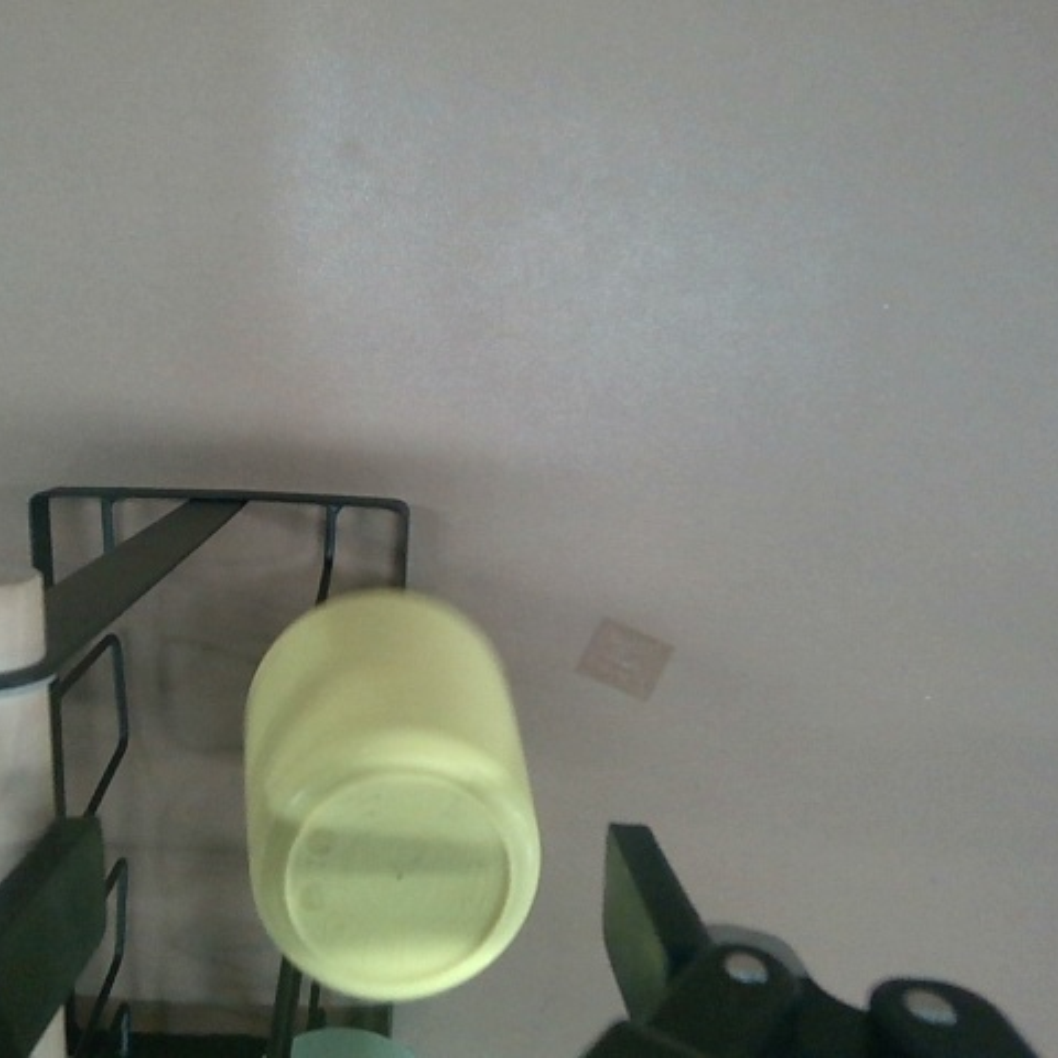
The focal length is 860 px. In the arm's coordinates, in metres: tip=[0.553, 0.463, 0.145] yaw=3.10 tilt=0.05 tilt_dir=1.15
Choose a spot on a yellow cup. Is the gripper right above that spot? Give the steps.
Yellow cup: pixel (393, 821)
Where the gripper would land: (363, 842)
Gap right in the image ≈ 0.006 m
Gap up in the image ≈ 0.007 m
Image right, in the arm's axes = (cos(yaw), sin(yaw)) = (cos(3.10), sin(3.10)) = (-0.999, 0.042)
Image up, in the arm's axes = (-sin(yaw), cos(yaw)) = (-0.042, -0.999)
Move = gap right × image right + gap up × image up = 0.006 × (-0.999, 0.042) + 0.007 × (-0.042, -0.999) = (-0.006, -0.007) m
Goal = tip + move = (0.553, 0.463) + (-0.006, -0.007) = (0.547, 0.456) m
Length of the move = √((-0.006)² + (-0.007)²) = 0.009 m
Lined up (within 0.02 m)? 0.009 < 0.02, so yes
